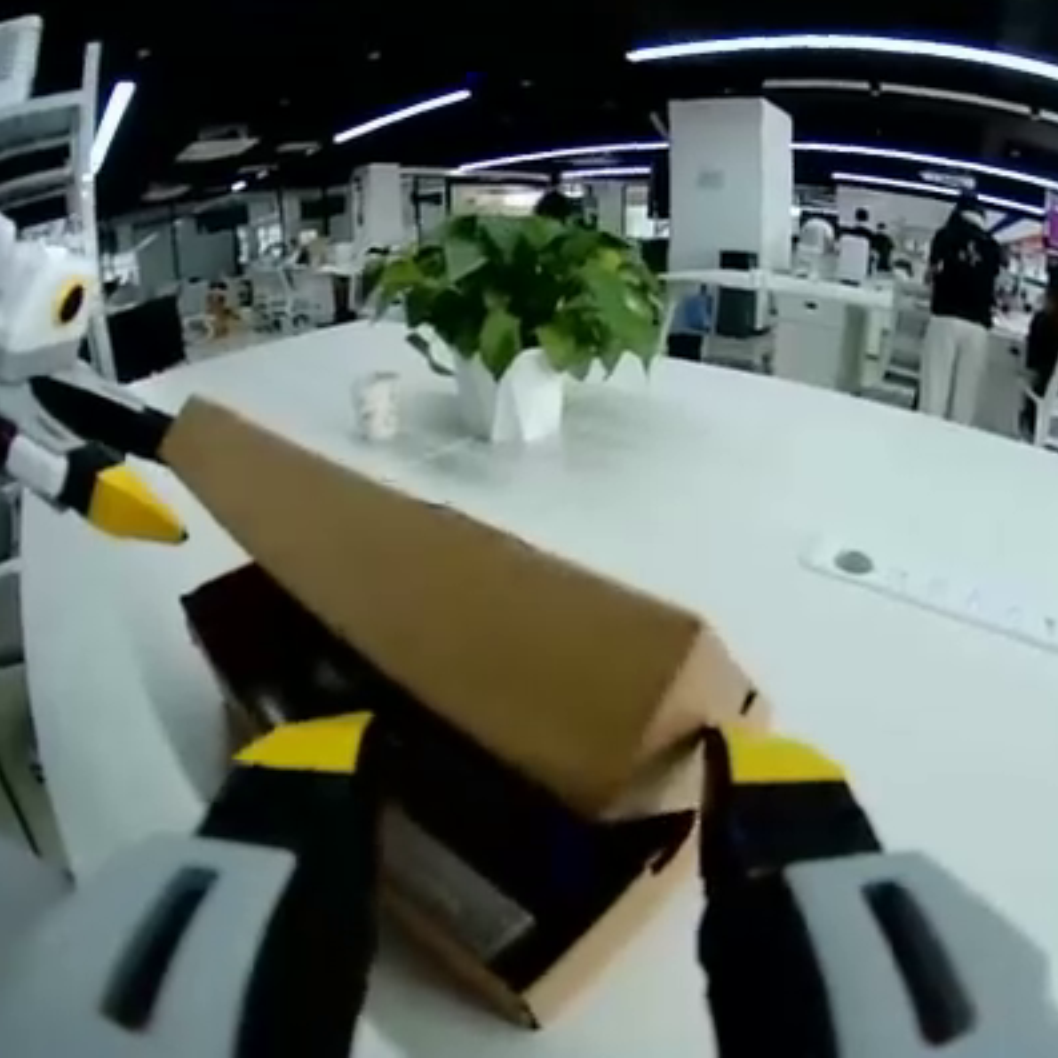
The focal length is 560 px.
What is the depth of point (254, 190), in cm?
542.2
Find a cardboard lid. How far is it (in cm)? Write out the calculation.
Location: (454, 606)
Edges: (413, 694), (489, 523)
Apparent size = sqrt((489 - 413)**2 + (694 - 523)**2) = 187 px
Real size ~ 4.1 cm
Depth = focal length * real size / apparent size = 560 * 4.1 / 187 = 12.3 cm
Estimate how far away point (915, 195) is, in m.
4.826
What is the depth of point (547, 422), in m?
0.754
